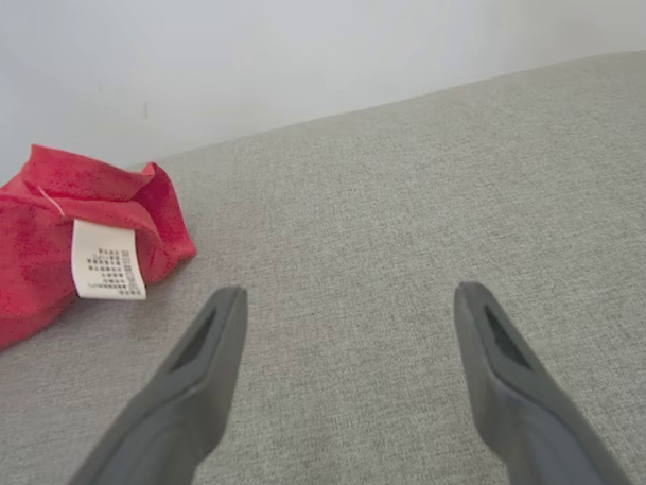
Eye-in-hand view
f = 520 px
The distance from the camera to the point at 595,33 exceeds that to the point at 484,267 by 32.8 centimetres.
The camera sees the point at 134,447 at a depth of 7.3 centimetres.
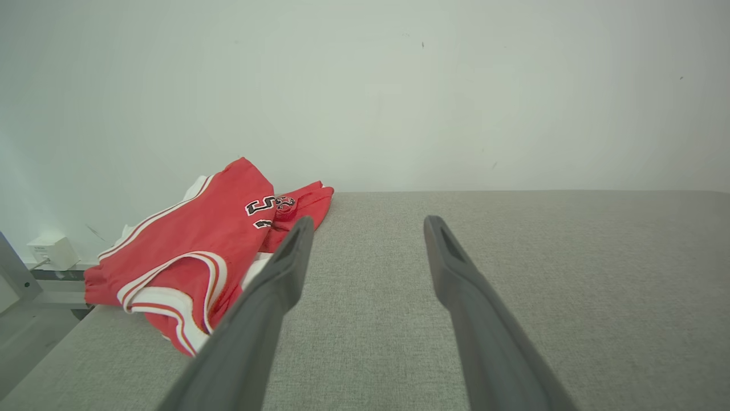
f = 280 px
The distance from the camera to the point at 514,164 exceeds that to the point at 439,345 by 41.5 centimetres.
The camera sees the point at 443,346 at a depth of 22.1 centimetres.
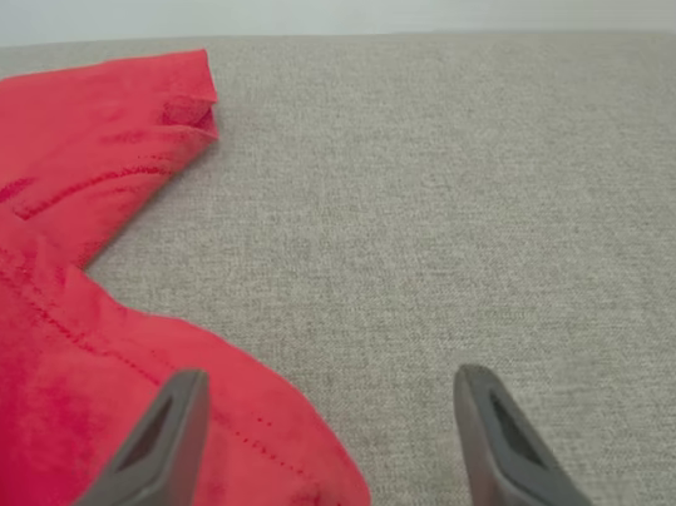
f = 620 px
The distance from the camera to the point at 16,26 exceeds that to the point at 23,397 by 35.7 centimetres.
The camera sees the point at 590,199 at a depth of 22.2 centimetres.
